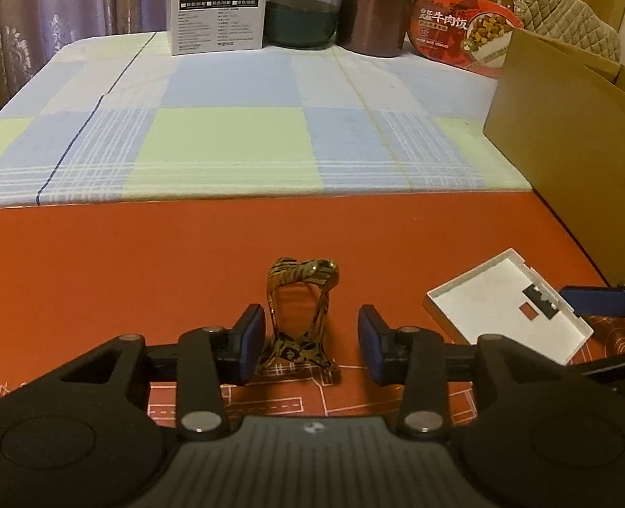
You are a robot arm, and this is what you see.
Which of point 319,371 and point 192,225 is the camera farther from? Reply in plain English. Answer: Point 192,225 sits farther back.
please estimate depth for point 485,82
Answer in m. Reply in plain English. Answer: 0.523 meters or so.
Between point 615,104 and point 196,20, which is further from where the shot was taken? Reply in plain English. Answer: That would be point 196,20.
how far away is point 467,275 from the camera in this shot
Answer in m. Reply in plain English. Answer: Around 0.226 meters.
